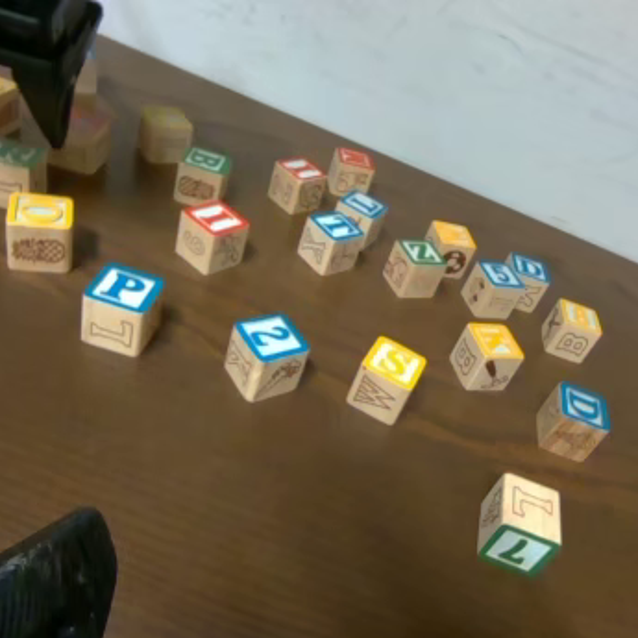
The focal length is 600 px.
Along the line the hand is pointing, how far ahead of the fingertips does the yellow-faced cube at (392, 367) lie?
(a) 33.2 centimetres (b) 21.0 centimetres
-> (b)
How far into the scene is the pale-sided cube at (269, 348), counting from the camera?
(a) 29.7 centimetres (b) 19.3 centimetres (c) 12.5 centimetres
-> (a)
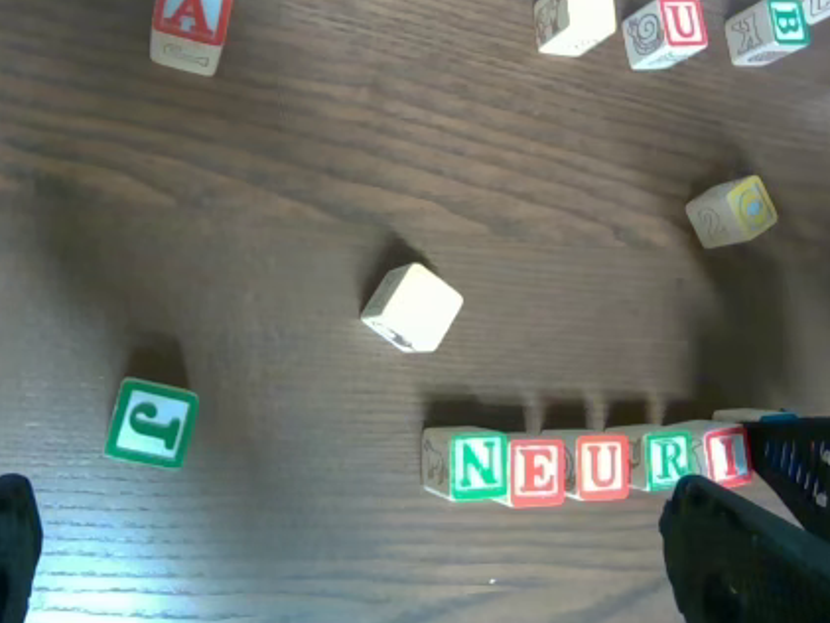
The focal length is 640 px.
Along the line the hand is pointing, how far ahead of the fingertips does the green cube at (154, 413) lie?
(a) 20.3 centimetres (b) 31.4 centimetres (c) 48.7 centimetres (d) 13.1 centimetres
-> (d)
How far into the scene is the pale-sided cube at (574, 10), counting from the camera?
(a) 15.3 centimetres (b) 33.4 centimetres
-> (b)
